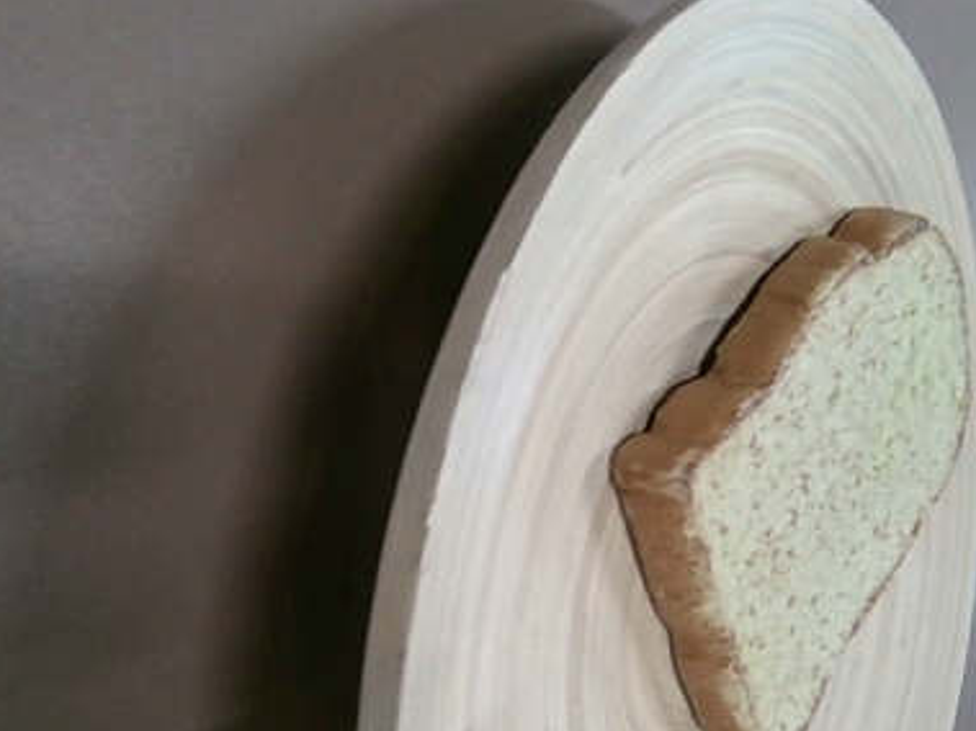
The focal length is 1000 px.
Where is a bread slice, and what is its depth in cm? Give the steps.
Location: (784, 474)
Edge pixels: (672, 661), (918, 220)
Size in the image = √((918 − 672)² + (661 − 220)²) = 505 px
True size ≈ 13.5 cm
Depth = focal length × true size ÷ size in the image = 1000 × 13.5 ÷ 505 = 26.7 cm
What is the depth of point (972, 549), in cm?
35.7
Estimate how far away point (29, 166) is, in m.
0.132
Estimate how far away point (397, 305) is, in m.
0.189
